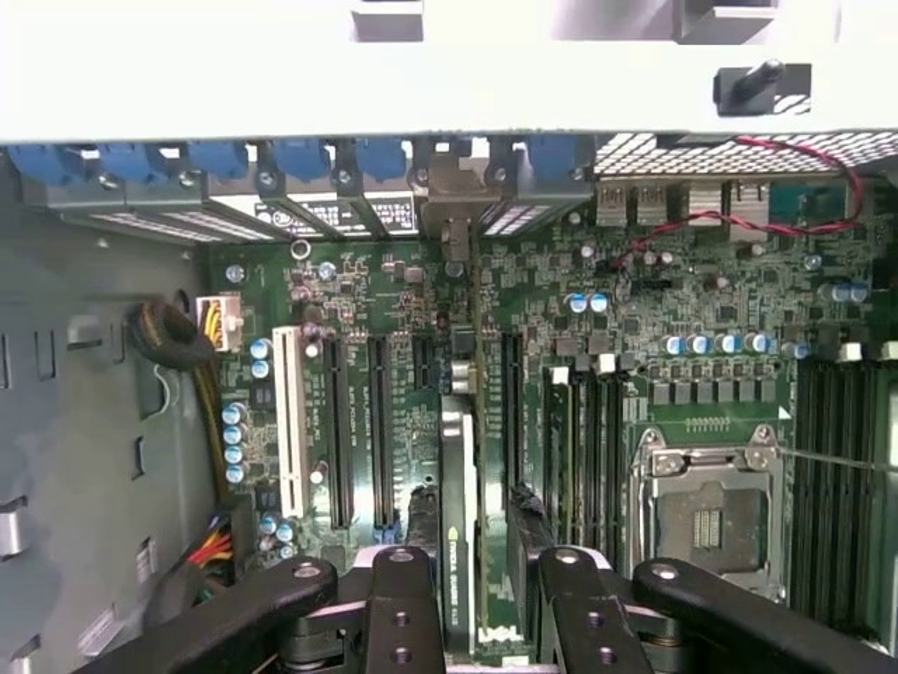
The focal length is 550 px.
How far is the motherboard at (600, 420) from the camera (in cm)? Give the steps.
Real size ≈ 31.3 cm
Edges: (227, 475), (881, 380)
Size in pixels = √((881 − 227)² + (475 − 380)²) = 661 px
Distance from the camera = focal length × real size ÷ size in pixels = 550 × 31.3 ÷ 661 = 26.0 cm
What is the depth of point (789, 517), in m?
0.271
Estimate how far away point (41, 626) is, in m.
0.149
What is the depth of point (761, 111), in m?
0.107
